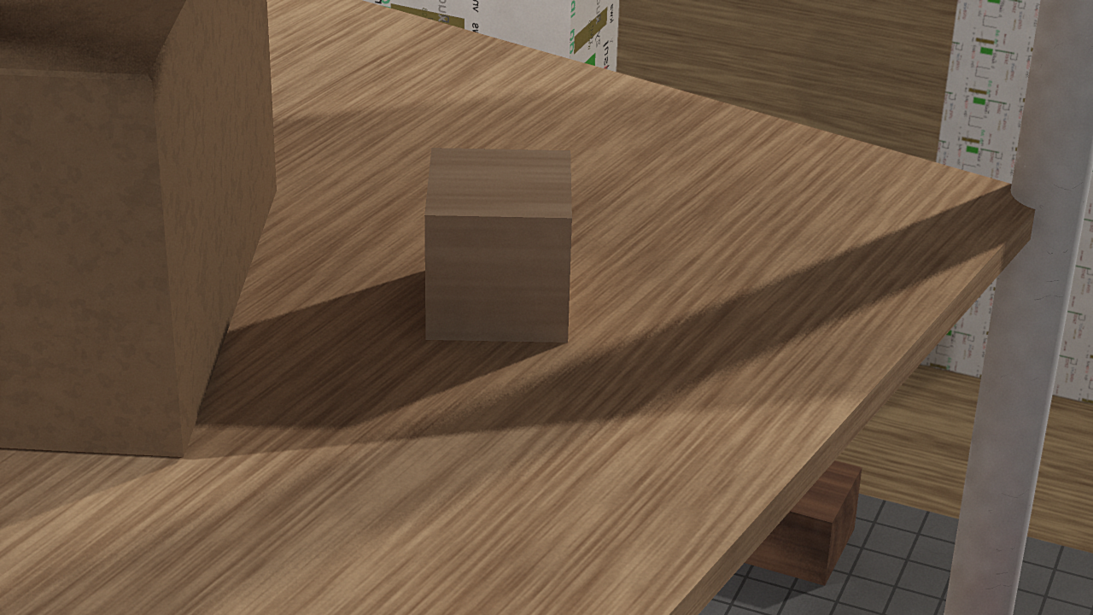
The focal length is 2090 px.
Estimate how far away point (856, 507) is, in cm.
67.6
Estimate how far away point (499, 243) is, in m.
0.423
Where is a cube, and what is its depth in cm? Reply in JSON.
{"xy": [498, 245], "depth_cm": 42.3}
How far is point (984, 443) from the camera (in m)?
0.527
